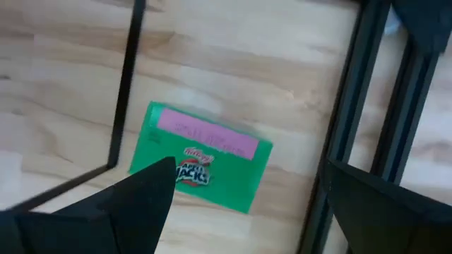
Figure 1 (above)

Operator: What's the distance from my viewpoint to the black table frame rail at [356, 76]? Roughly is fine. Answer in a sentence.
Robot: In this image, the depth of the black table frame rail at [356, 76] is roughly 218 mm.
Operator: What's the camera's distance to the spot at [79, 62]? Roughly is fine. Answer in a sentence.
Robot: The spot at [79, 62] is at a depth of 245 mm.
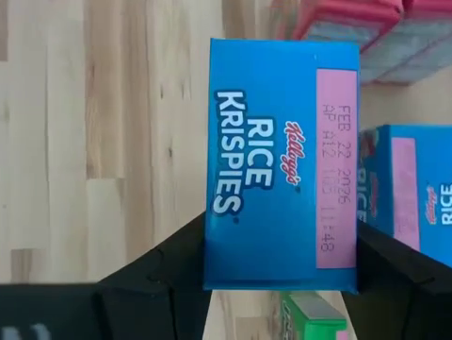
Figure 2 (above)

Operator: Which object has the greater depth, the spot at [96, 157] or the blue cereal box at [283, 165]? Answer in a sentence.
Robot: Between the spot at [96, 157] and the blue cereal box at [283, 165], the one lying at greater depth is the spot at [96, 157].
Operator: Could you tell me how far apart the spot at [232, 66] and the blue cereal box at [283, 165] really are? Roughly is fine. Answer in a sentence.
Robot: As the crow flies, the spot at [232, 66] to the blue cereal box at [283, 165] is 31 mm.
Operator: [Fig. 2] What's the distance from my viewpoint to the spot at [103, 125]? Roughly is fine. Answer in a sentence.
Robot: The image puts the spot at [103, 125] at a depth of 392 mm.
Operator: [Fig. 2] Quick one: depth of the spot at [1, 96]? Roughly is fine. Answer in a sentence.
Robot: The depth of the spot at [1, 96] is 381 mm.
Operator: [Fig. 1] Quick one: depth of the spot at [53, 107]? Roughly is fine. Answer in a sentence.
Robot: The distance between the lens and the spot at [53, 107] is 250 mm.
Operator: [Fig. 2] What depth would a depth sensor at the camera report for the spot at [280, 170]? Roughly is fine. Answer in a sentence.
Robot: The spot at [280, 170] is at a depth of 82 mm.
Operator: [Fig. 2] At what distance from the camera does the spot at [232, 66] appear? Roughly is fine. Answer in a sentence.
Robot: The spot at [232, 66] appears at a camera distance of 86 mm.
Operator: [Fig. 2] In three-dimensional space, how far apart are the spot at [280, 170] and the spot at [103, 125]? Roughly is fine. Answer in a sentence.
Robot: Measured in 3D, the distance from the spot at [280, 170] to the spot at [103, 125] is 357 mm.
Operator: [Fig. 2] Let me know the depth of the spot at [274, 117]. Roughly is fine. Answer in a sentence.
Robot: The distance between the camera and the spot at [274, 117] comes out to 84 mm.
